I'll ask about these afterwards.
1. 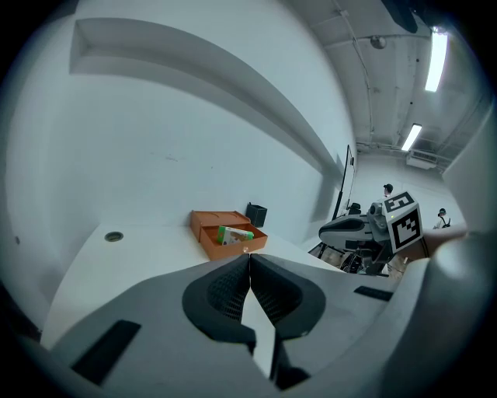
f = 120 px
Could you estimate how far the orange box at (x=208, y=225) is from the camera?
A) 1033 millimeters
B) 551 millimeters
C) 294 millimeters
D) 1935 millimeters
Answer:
B
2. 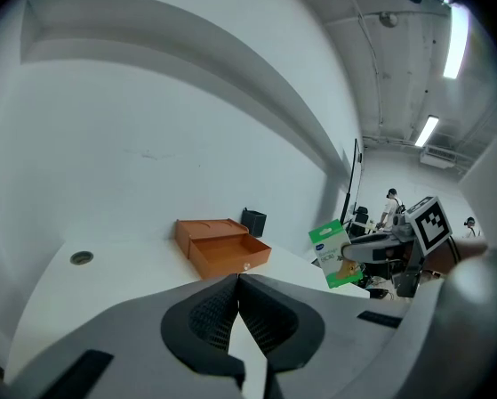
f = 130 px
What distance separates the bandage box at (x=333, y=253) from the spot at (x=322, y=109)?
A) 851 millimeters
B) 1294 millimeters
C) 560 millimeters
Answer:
B
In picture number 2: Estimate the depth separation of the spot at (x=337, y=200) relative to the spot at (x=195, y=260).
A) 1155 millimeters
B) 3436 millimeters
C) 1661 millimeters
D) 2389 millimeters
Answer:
D
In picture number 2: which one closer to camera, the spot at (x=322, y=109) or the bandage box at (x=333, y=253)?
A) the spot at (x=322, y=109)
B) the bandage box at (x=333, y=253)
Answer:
B
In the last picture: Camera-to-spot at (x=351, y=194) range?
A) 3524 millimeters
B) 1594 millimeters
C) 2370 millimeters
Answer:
B
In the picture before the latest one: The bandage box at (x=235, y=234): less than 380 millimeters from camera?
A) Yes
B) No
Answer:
B
